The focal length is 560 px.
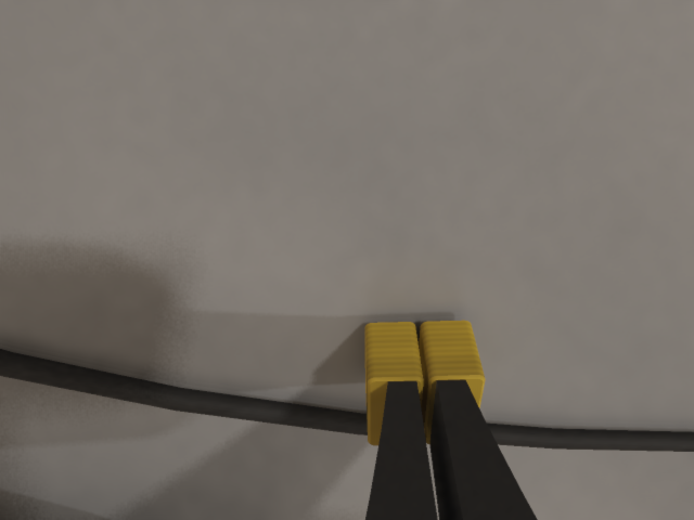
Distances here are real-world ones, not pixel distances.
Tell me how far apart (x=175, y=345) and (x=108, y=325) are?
1.3 centimetres

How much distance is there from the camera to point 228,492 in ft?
0.494

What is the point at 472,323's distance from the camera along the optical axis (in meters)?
0.115

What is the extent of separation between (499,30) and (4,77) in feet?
0.224

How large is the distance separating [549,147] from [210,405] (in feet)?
0.275

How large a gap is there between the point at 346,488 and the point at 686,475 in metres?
0.096

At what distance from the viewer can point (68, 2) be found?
7.2cm

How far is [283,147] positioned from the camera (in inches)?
3.43

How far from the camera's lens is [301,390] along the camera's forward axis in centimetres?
12.5

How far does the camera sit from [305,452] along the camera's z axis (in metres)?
0.141

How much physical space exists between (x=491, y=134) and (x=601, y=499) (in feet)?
0.427

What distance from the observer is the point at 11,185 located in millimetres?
88

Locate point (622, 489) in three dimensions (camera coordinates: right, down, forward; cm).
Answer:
(7.9, 6.6, 16.3)

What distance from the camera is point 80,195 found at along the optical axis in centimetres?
9.0

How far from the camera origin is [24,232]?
0.309 feet

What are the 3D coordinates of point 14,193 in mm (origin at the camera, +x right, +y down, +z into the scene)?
(-53, -11, 89)

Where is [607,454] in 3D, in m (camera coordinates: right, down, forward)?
(0.069, 0.052, 0.150)
